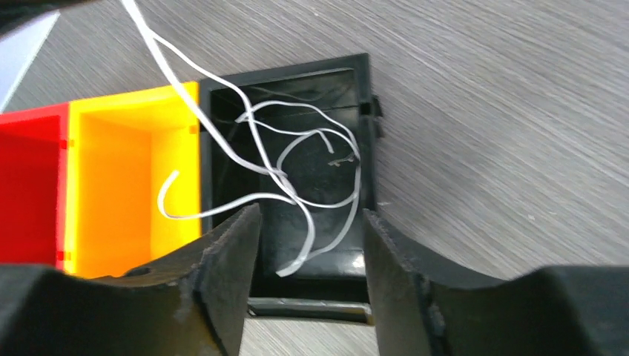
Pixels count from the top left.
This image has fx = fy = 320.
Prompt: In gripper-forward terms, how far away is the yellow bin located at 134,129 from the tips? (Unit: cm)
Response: 14.7 cm

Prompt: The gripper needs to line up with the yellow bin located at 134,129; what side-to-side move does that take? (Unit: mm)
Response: 170 mm left

